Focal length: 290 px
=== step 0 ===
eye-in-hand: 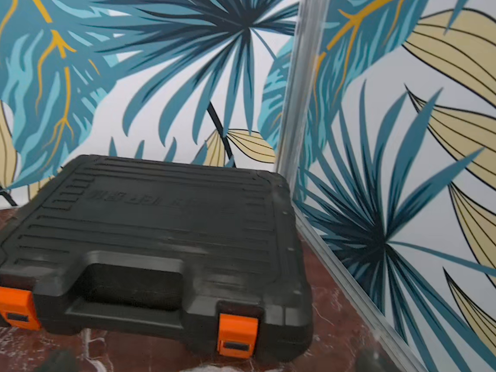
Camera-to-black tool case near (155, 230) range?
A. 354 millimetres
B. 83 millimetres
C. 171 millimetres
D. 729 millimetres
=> A. 354 millimetres
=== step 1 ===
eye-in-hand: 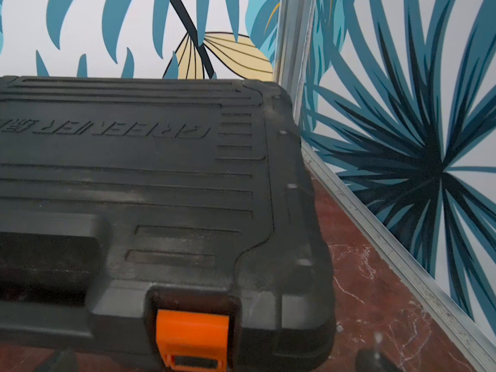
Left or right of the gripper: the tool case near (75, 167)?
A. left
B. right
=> A. left
